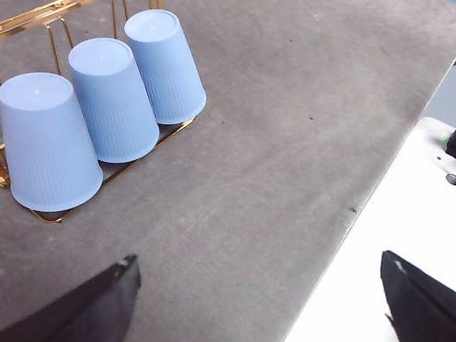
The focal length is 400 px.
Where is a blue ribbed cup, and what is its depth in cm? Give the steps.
Pixel: (154, 32)
Endpoints: (147, 10), (185, 120)
Apparent span = sqrt((185 - 147)**2 + (120 - 10)**2) = 116 px
True span ~ 12.4 cm
Depth = focal length * true span / apparent span = 400 * 12.4 / 116 = 42.8 cm
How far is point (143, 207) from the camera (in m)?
0.446
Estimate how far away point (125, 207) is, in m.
0.443
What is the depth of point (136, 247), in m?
0.415
